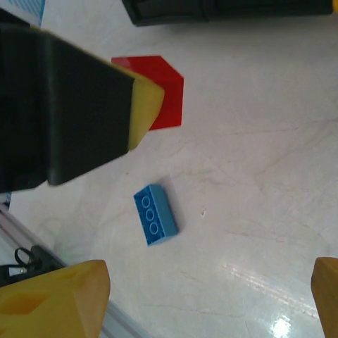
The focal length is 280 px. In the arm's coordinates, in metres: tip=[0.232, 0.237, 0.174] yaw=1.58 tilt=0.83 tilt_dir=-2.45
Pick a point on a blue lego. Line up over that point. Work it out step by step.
Blue lego: pixel (155, 214)
Where the gripper would land: (322, 235)
Offset right in the picture: about -0.173 m
Offset up in the picture: about 0.019 m
Picture right, in the arm's axes = (cos(yaw), sin(yaw)) = (cos(1.58), sin(1.58)) = (-0.009, 1.000)
Picture up, in the arm's axes = (-sin(yaw), cos(yaw)) = (-1.000, -0.009)
Move = offset right * picture right + offset up * picture up = -0.173 * (-0.009, 1.000) + 0.019 * (-1.000, -0.009) = (-0.017, -0.173) m
Target = tip + move = (0.232, 0.237) + (-0.017, -0.173) = (0.215, 0.064) m
Length of the move = sqrt((-0.017)^2 + (-0.173)^2) = 0.174 m
Lined up to begin with (within 0.02 m)? 0.174 >= 0.02, so no
